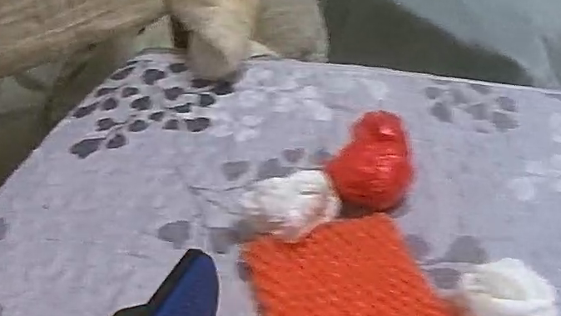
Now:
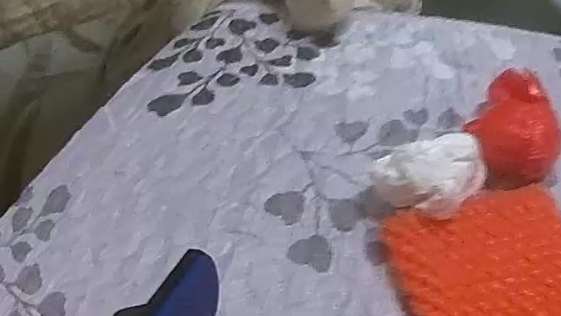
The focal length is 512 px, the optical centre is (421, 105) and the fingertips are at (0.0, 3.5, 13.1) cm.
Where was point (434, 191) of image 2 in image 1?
[283, 220]
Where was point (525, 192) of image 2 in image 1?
[369, 220]
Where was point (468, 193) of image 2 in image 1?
[319, 221]
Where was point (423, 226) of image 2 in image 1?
[277, 249]
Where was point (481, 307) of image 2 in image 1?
[319, 315]
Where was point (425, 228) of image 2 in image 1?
[279, 251]
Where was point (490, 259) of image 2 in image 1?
[331, 276]
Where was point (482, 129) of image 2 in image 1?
[336, 166]
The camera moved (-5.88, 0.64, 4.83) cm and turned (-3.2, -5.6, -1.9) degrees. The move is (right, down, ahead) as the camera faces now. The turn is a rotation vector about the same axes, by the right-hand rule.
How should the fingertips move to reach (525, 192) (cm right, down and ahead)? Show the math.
In image 1: (369, 220)
Lens distortion: small
Corrected for the turn = (369, 220) rotated by (3.2, 5.6, 1.9) degrees = (416, 189)
Disparity in x = 416 - 525 = -109 px
Pixels from centre = 416 - 421 = -5 px
Depth = (focal length · move right - pixels from centre · move ahead) / disparity = (512 · (-5.88) - (-5) · 4.83) / (-109) = (-3010.56 - (-24.15)) / (-109) = -2986.41 / (-109) = 27.4 cm
Right of the camera ≈ 5.7 cm
Down from the camera ≈ 4.8 cm
From the fingertips = (right, down, depth) - fingertips = (5.7, 4.8, 27.4) - (0.0, 3.5, 13.1) = (5.7, 1.3, 14.3) cm
Is that point where the fingertips would close? no
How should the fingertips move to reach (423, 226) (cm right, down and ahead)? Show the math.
In image 1: (277, 249)
Lens distortion: too large to triangulate
Depth by eye ≈ 24.4 cm
Right of the camera = (x - centre x) · depth / focal length = (423 - 421) · 24.4 / 512 = 0.1 cm
Down from the camera = (y - centre y) · depth / focal length = (226 - 105) · 24.4 / 512 = 5.8 cm
From the fingertips = (right, down, depth) - fingertips = (0.1, 5.8, 24.4) - (0.0, 3.5, 13.1) = (0.1, 2.3, 11.3) cm
Is that point where the fingertips would close? no
